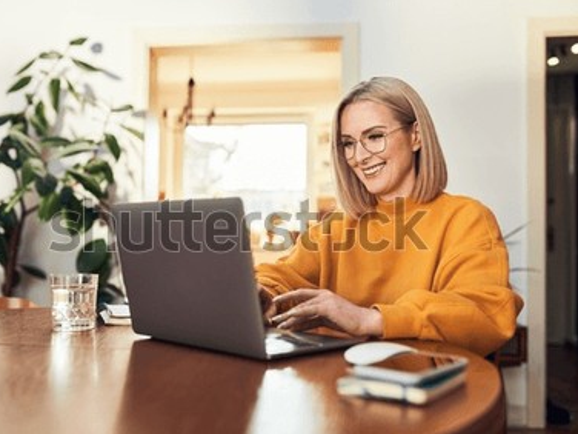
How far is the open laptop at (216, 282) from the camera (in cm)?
105.3
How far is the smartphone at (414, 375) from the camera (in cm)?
78.9
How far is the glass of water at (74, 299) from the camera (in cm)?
140.2
